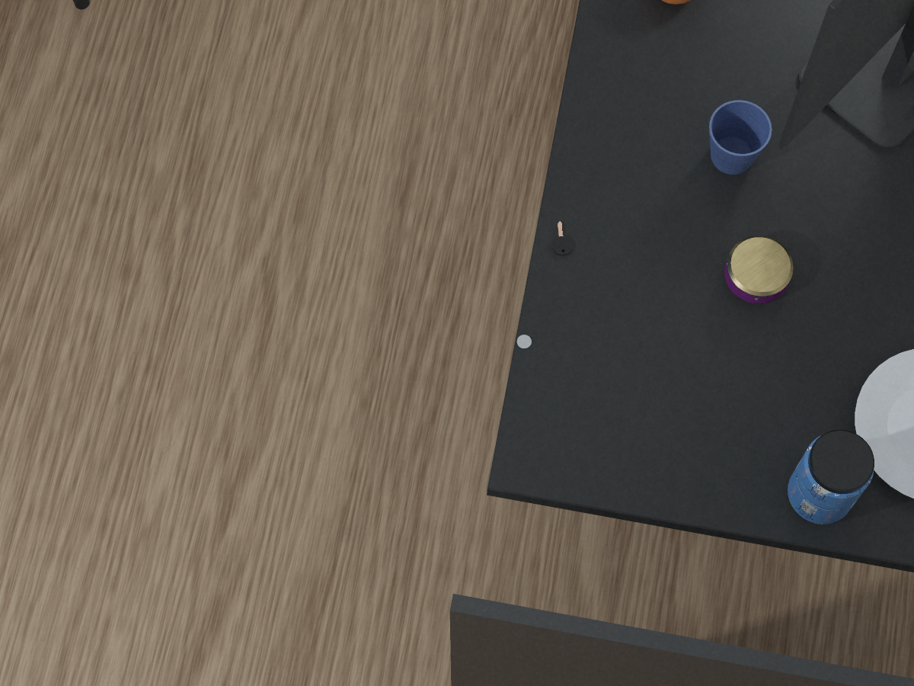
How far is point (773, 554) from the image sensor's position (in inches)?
116.72

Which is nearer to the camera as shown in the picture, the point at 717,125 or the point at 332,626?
the point at 717,125

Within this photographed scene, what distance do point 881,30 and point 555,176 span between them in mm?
462

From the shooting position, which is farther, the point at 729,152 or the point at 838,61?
the point at 729,152

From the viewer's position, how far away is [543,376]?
7.647 ft

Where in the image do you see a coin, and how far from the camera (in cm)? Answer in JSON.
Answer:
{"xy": [524, 341], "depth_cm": 234.5}

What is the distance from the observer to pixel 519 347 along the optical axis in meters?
2.34

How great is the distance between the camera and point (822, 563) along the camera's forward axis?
2.96 m

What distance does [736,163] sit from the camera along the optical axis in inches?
93.88

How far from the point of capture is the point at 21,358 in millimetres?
3086

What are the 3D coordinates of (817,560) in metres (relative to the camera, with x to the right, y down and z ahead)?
(0.586, 0.354, 2.961)

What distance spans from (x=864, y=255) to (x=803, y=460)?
1.182 ft

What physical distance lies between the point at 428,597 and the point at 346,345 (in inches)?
17.97

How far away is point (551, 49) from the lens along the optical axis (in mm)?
3297

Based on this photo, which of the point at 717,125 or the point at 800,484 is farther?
the point at 717,125

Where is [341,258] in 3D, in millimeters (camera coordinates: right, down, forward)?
(-200, -147, 3151)

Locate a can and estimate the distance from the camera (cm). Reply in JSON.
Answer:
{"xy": [759, 270], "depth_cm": 234.5}

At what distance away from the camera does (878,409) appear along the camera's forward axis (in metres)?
2.30

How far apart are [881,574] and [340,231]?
1.08 metres
